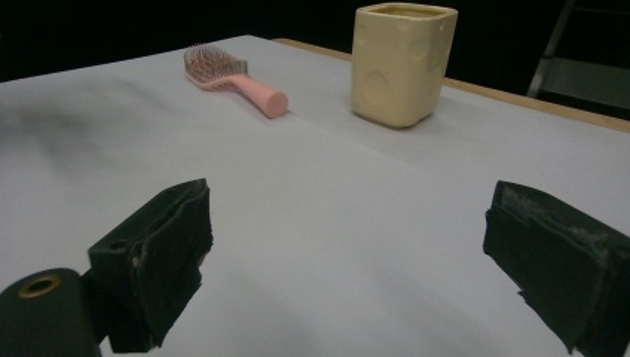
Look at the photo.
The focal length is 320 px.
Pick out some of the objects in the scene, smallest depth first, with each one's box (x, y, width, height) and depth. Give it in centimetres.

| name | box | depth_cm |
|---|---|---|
| yellow ceramic cup | [352, 3, 106, 125] | 29.5 |
| pink hairbrush | [184, 45, 104, 74] | 44.9 |

